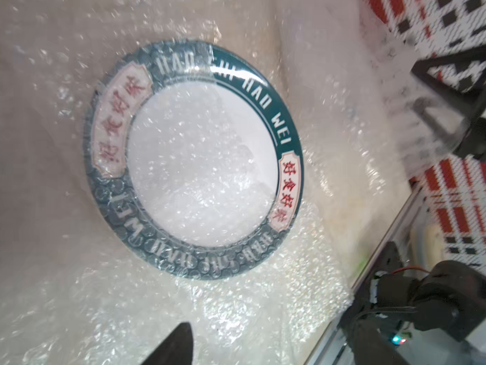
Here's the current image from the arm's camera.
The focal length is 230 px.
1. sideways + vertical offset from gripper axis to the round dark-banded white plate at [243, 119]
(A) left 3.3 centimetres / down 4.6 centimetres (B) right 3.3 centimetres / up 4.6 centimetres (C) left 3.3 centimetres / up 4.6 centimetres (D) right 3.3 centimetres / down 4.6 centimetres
(C)
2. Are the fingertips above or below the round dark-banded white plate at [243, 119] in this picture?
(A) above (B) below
(B)
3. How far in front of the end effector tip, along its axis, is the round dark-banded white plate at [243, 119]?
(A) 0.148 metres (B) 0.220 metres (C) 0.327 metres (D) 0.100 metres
(B)
